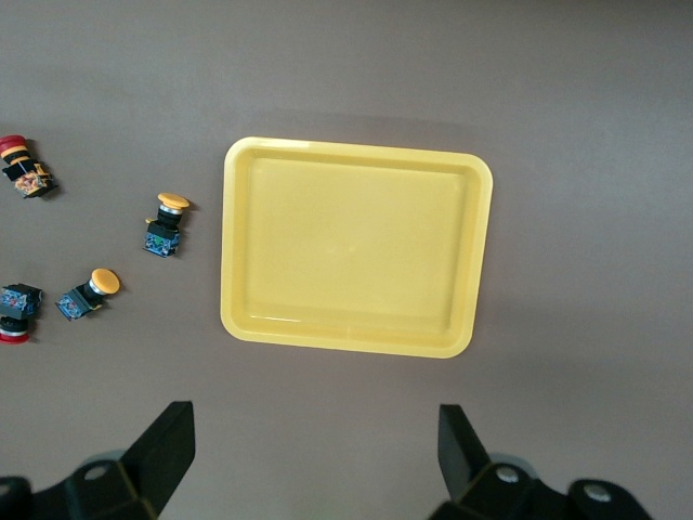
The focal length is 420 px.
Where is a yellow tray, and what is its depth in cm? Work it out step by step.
Pixel: (352, 248)
Endpoints: (223, 236), (482, 258)
Size in pixels = √((482 - 223)² + (258 - 236)²) = 260 px
Actual size ≈ 33.2 cm
Depth = focal length · actual size / size in pixels = 420 · 33.2 / 260 = 53.6 cm
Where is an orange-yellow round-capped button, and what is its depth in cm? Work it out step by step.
Pixel: (104, 278)
Endpoints: (95, 269), (116, 291)
Size in pixels = √((116 - 95)² + (291 - 269)²) = 30 px
Actual size ≈ 4.0 cm
Depth = focal length · actual size / size in pixels = 420 · 4.0 / 30 = 56.0 cm
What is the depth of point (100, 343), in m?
0.603
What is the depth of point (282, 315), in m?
0.584
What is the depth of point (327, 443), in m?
0.614
